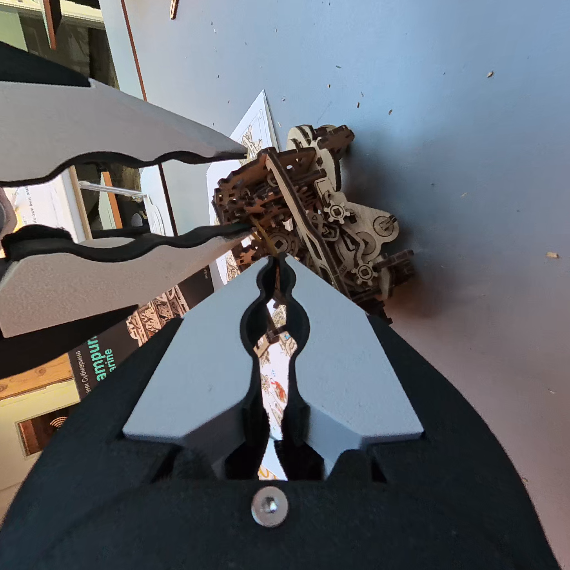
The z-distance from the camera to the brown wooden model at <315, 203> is 0.145 meters.
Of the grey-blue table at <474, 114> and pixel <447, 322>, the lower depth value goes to the grey-blue table at <474, 114>.
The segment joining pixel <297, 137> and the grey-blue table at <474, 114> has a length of 0.077 meters.
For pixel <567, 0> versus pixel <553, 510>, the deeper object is pixel <553, 510>.
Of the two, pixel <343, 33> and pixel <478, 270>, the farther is pixel <343, 33>.
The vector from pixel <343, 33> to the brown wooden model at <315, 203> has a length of 0.095 meters.
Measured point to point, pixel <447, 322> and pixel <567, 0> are 0.116 meters apart.
